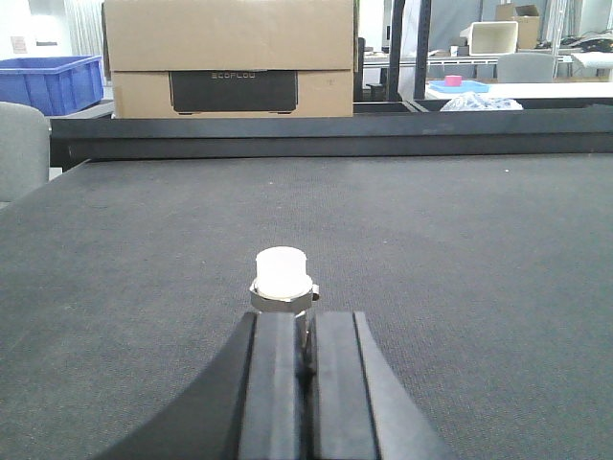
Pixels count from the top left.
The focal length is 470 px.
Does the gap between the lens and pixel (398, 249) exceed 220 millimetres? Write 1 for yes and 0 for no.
1
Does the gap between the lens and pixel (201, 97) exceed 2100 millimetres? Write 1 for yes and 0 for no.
0
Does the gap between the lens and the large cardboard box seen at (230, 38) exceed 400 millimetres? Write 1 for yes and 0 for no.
1
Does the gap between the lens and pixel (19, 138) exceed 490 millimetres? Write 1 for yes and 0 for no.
1
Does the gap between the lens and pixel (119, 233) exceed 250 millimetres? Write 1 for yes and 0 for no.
1
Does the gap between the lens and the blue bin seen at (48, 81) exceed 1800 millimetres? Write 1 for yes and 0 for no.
0
